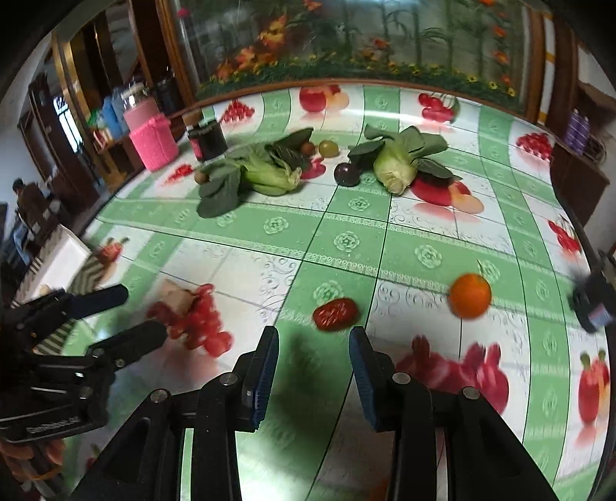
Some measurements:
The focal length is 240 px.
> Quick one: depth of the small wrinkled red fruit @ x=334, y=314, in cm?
14 centimeters
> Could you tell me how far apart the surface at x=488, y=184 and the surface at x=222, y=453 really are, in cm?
36 centimeters
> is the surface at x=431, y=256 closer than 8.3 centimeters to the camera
No
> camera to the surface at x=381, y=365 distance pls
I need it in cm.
9 centimeters
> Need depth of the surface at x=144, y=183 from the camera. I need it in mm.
349 millimeters
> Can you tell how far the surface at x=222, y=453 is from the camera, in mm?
45 millimeters
